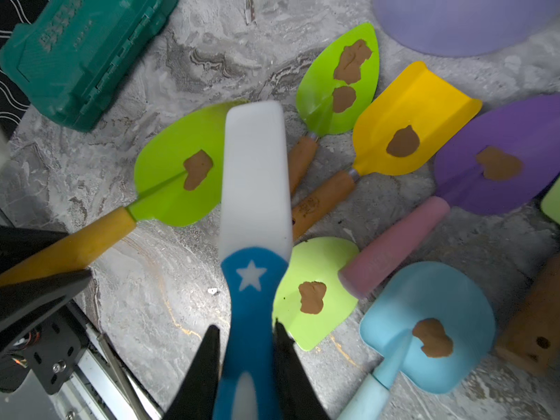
### Jaw opening for the soil at (197, 168), in cm?
2.4cm

### Do you think the soil at (197, 168) or the white brush at (255, 174) is closer to the camera?
the white brush

